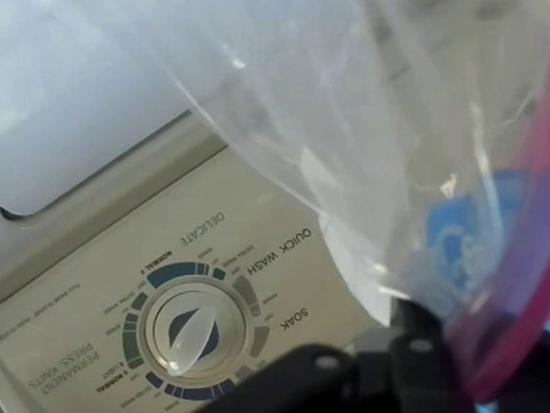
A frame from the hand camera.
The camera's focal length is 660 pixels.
Q1. Tell me which of the surface at <359, 385> and the surface at <61, 22> sits nearer to the lens.
A1. surface at <359, 385>

Q2. Tell me which of the surface at <160, 355> and the surface at <41, 46> sits nearer to the lens.
A2. surface at <41, 46>

Q3. Tell me which of the surface at <52, 5> and the surface at <88, 123> sits nearer to the lens.
A3. surface at <52, 5>

Q4. If I'm looking through this camera, how far away is the surface at <17, 69>? In cm, please. Number only.
A4. 33.8

